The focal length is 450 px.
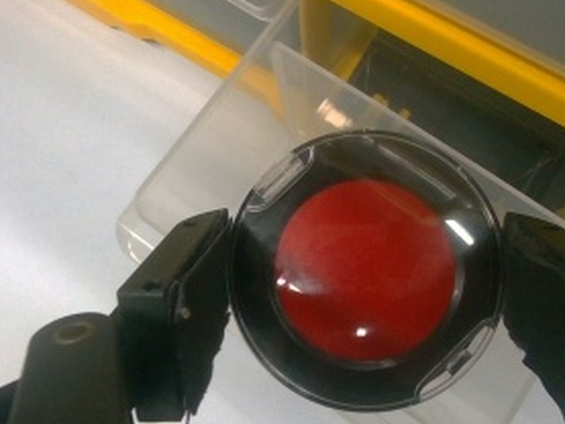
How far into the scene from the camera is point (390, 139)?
84 mm

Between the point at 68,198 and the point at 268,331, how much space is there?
0.199 meters

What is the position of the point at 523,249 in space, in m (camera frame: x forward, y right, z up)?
(0.078, 0.044, -0.007)

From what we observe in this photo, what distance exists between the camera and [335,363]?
8.2 centimetres

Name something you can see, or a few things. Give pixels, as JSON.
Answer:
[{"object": "clear plastic drawer", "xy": [215, 160]}]

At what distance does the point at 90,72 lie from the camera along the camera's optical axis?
26.6 centimetres

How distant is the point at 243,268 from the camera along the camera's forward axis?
0.089 m

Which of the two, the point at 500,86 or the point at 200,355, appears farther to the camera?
the point at 500,86

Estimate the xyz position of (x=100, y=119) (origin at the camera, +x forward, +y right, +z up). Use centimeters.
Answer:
(25.7, -10.1, 5.2)

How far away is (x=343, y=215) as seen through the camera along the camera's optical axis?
84 millimetres

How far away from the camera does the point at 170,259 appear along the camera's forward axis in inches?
3.01

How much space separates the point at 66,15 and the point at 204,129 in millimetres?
194

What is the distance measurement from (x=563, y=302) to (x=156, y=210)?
106mm

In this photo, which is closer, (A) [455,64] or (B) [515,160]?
(A) [455,64]

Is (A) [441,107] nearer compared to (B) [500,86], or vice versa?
(B) [500,86]

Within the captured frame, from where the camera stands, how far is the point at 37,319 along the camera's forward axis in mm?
232

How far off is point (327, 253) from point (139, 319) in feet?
0.114

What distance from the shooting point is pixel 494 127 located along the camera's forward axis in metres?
0.209
